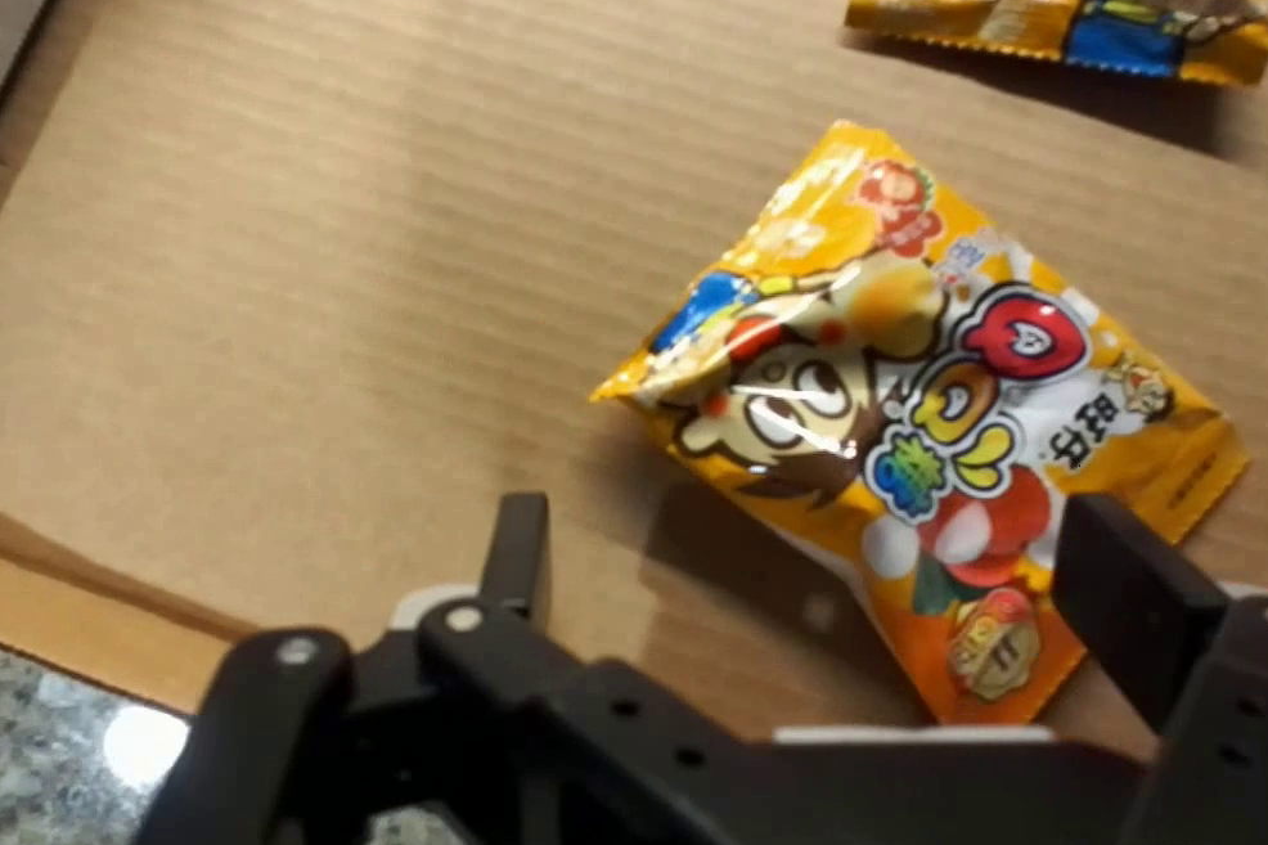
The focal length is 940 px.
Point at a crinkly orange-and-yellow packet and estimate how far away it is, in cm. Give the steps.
Pixel: (922, 398)
Edge pixels: (811, 557), (1063, 279)
Apparent size = √((1063 − 811)² + (557 − 279)²) = 375 px
Actual size ≈ 7.4 cm
Depth = focal length × actual size ÷ apparent size = 940 × 7.4 ÷ 375 = 18.5 cm
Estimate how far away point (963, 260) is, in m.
0.183
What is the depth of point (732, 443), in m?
0.178
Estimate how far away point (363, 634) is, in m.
0.199
